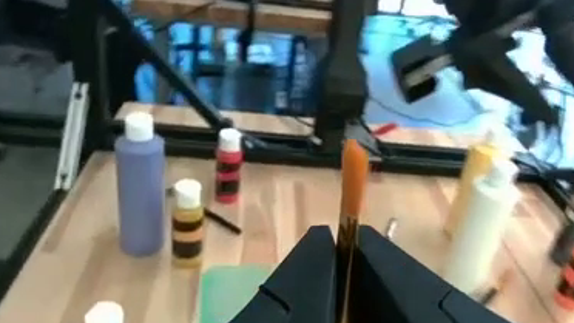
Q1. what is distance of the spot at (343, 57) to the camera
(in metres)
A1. 0.723 m

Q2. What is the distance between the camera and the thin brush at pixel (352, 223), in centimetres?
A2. 9.8 cm

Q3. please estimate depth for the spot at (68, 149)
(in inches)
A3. 27.4 in

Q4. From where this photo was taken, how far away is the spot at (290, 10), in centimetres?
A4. 174.2 cm

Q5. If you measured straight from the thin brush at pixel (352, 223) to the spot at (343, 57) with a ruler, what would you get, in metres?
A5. 0.649 m

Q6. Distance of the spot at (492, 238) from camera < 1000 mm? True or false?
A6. True

